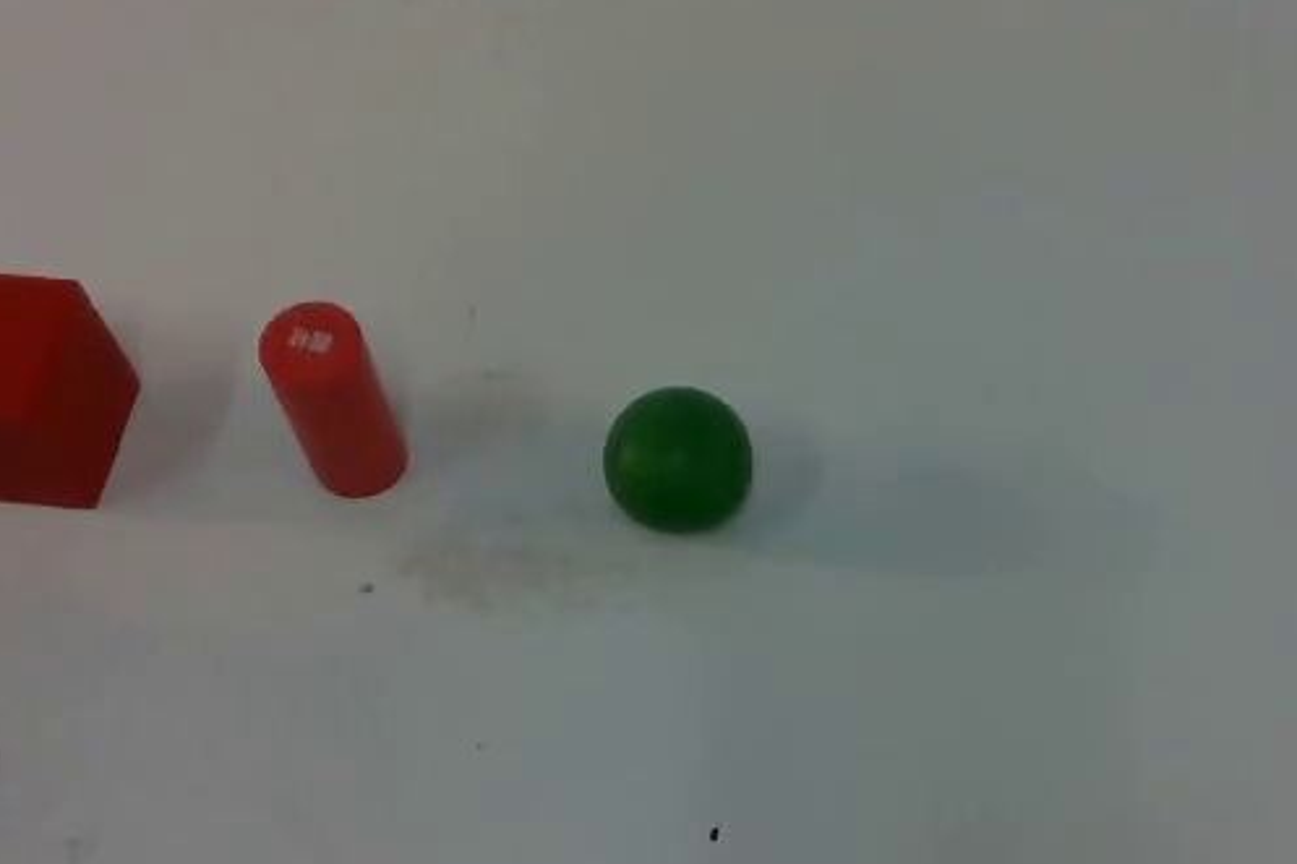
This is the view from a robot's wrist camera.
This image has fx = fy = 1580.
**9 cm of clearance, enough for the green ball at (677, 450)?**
yes

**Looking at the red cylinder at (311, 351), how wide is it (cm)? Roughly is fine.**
3 cm

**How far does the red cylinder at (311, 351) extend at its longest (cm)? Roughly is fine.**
6 cm

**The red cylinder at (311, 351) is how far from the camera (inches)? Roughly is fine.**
17 in

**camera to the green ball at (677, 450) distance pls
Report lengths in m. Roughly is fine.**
0.46 m

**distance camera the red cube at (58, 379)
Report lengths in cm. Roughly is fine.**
46 cm

